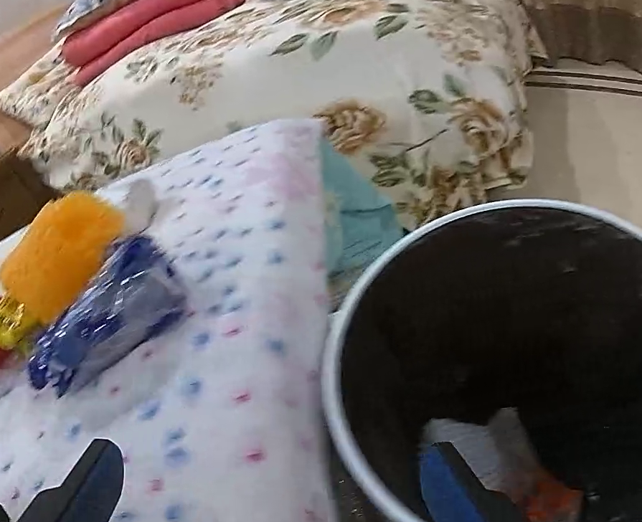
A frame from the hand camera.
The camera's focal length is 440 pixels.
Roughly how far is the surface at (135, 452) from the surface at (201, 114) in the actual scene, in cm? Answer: That's roughly 89.2 cm.
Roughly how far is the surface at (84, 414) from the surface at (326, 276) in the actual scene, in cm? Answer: That's roughly 16.7 cm.
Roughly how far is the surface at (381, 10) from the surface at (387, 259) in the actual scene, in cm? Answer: That's roughly 67.6 cm.
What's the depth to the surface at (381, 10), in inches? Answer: Close to 28.6 in.
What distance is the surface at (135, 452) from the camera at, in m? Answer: Around 0.175 m.
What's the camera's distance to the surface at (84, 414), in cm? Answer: Estimated at 20.2 cm.
